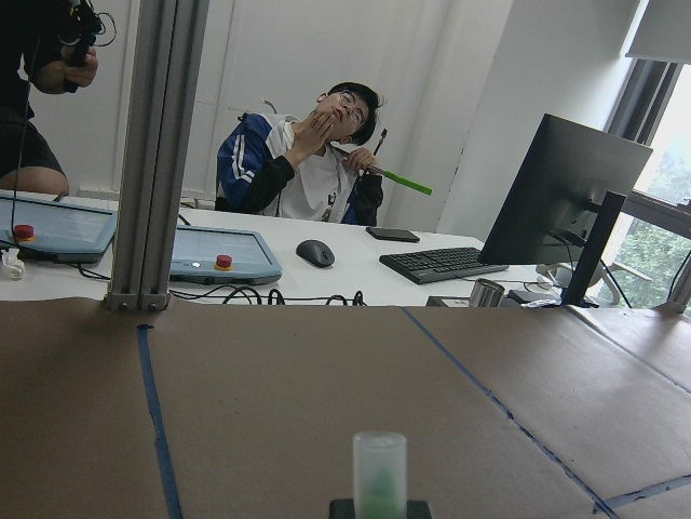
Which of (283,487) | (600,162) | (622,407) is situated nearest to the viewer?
(283,487)

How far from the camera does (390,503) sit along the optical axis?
0.702 ft

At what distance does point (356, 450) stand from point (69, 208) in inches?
39.47

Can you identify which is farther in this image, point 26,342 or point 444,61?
point 444,61

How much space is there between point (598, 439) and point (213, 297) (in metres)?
0.627

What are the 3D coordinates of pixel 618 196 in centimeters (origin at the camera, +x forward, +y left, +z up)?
(108.1, -58.6, 14.2)

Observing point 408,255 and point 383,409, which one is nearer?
point 383,409

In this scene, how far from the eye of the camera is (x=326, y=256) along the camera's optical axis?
1.170 m

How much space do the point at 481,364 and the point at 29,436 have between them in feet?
1.765

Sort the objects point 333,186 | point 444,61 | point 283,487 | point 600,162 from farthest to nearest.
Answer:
1. point 444,61
2. point 333,186
3. point 600,162
4. point 283,487

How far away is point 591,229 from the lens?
121.6cm

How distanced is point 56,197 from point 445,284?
927 millimetres

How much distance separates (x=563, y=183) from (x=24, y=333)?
98.4 cm

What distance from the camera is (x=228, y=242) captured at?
3.510 ft

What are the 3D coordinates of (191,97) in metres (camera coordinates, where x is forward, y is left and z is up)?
(0.524, 0.161, 0.171)

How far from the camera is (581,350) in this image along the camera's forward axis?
0.844 meters

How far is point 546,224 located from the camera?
1.094 metres

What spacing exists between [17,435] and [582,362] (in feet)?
2.483

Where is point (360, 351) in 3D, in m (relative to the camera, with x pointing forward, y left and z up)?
(0.652, -0.018, -0.116)

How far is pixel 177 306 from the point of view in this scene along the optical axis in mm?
638

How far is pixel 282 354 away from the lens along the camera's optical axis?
602mm

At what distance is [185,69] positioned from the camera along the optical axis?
20.13 inches

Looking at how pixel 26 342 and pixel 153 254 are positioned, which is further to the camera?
pixel 153 254
